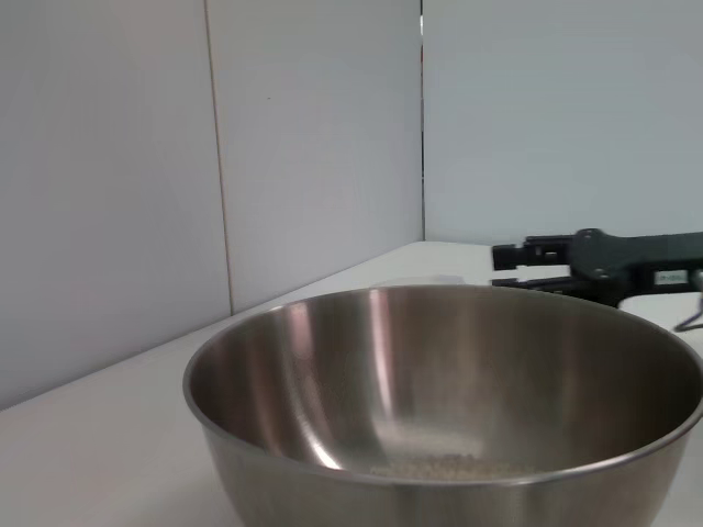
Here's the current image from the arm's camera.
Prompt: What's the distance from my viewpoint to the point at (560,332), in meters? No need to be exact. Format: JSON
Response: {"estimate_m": 0.36}

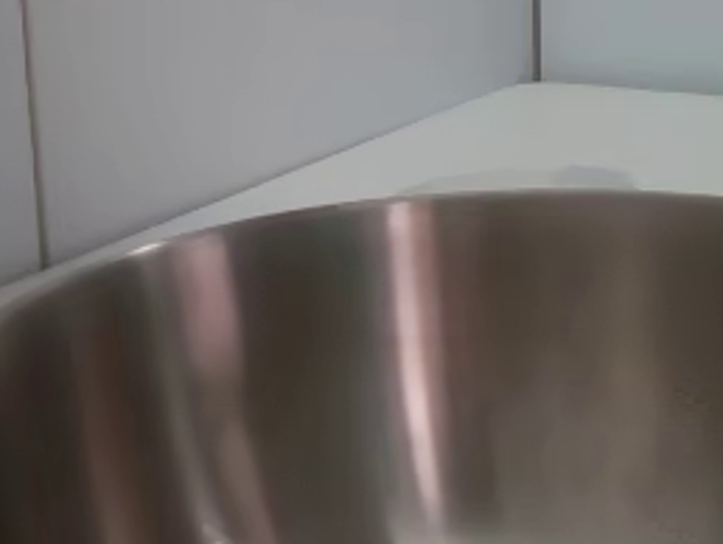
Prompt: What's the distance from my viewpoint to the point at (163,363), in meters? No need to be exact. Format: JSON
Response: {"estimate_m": 0.37}

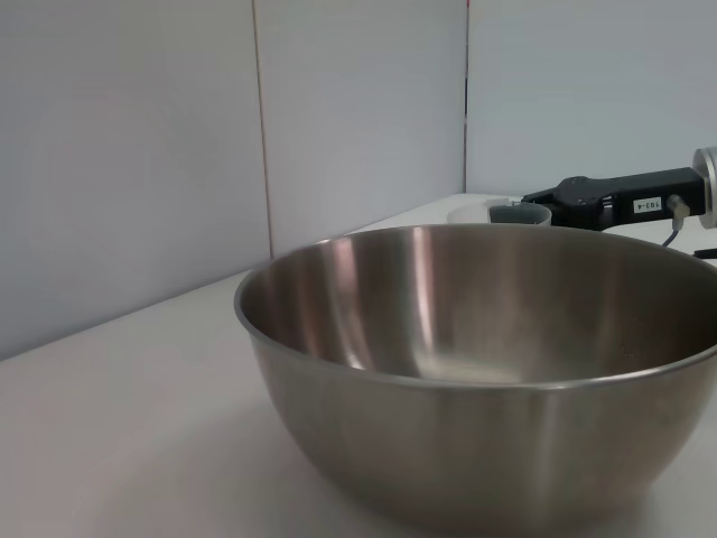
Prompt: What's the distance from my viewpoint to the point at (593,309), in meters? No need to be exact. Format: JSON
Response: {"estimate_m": 0.37}

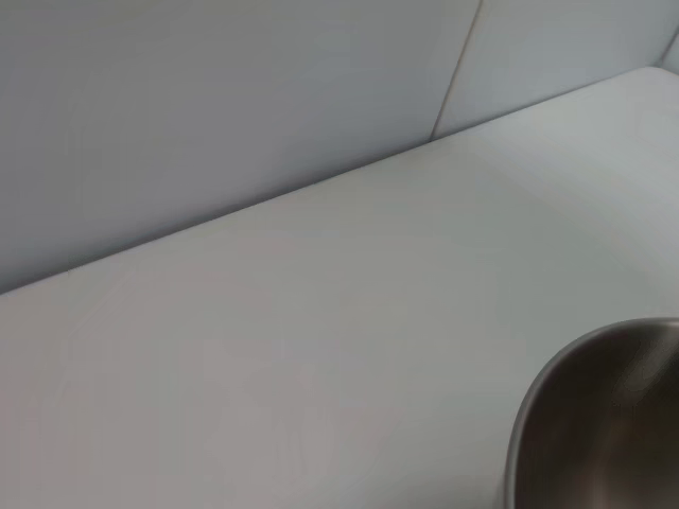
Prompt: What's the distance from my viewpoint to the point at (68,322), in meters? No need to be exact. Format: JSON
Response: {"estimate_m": 0.31}

